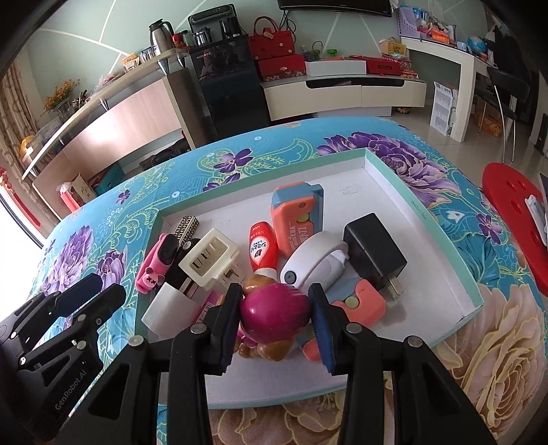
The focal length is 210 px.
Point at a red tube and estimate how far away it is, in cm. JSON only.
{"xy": [261, 248], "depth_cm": 18.6}
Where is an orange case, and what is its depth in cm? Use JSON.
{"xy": [296, 217], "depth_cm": 15.4}
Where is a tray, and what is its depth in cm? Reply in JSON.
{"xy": [388, 174], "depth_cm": 21.1}
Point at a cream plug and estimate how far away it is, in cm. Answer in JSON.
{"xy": [209, 257], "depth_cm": 18.7}
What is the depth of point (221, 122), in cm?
109.9
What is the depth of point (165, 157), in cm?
99.7
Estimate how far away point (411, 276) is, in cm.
15.6
